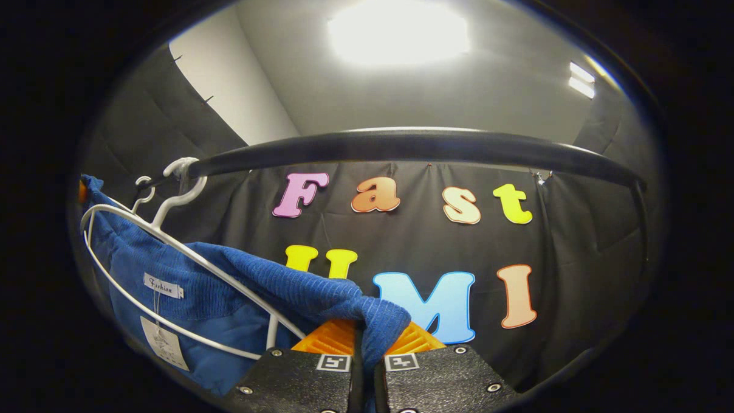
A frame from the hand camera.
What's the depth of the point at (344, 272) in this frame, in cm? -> Around 63.5 centimetres.
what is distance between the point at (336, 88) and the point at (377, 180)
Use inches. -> Around 53.0 inches.
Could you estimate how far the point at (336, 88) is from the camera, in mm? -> Around 1542 millimetres.
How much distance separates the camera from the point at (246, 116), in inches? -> Around 53.2 inches.
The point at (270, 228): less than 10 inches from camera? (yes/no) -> No.
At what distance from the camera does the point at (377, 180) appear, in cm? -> Around 93.6 centimetres.
